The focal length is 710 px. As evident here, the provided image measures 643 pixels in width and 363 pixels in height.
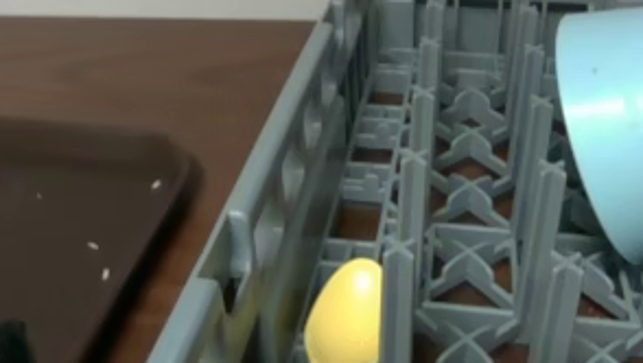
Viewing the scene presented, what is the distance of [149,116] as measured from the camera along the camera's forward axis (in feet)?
1.601

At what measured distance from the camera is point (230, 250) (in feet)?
0.781

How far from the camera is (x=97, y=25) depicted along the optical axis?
618 millimetres

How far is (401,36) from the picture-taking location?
51.8cm

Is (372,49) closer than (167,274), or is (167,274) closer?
(167,274)

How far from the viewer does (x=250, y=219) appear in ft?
0.787

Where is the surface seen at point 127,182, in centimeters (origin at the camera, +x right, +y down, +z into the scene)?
(-11.2, 0.0, 42.4)

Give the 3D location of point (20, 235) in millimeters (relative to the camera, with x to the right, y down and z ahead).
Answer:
(-157, 27, 387)

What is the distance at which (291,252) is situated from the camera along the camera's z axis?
293 mm

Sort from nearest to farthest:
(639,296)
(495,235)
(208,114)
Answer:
(639,296)
(495,235)
(208,114)

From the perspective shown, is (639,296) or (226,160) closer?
(639,296)

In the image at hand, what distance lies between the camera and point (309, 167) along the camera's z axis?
317mm

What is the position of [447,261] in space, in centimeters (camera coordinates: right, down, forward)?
(6.1, 3.8, 34.5)

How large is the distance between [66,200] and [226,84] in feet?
0.516

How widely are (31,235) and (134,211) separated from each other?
53 mm

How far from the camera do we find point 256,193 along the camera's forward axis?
0.811 feet

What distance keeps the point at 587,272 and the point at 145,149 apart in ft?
0.873

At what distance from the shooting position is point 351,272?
11.47 inches

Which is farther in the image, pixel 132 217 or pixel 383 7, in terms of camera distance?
pixel 383 7

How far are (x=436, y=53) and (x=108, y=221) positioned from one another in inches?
9.21

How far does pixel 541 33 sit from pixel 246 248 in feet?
1.138

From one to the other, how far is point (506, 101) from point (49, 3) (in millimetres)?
410

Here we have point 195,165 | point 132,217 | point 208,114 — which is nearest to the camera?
point 132,217
